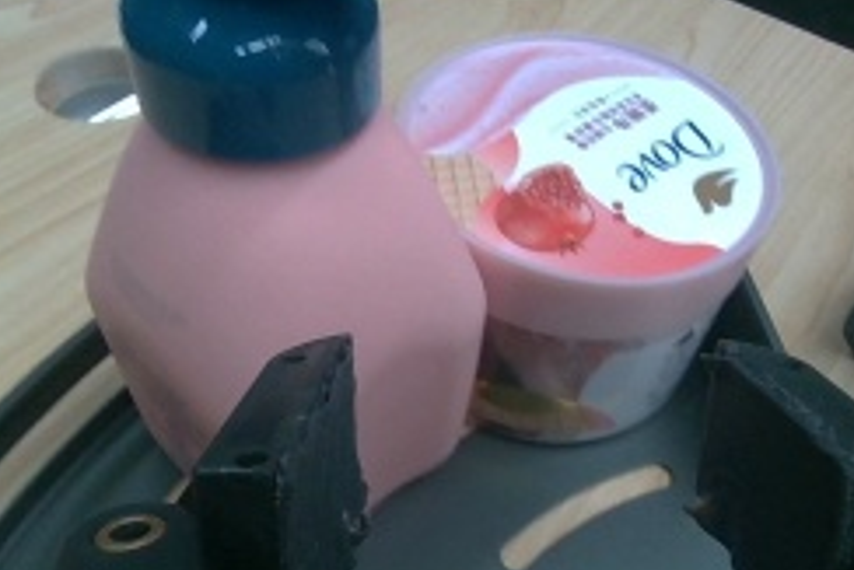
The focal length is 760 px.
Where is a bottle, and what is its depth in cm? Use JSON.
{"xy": [278, 243], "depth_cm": 12.2}
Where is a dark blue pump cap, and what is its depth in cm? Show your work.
Location: (246, 26)
Edge pixels: (131, 57), (376, 57)
Size in pixels = 376 - 131 = 245 px
Real size: about 3.4 cm
Depth = focal length * real size / size in pixels = 760 * 3.4 / 245 = 10.5 cm
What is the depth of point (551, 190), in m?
0.178
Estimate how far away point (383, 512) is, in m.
0.204
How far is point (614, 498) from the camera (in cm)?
21.2
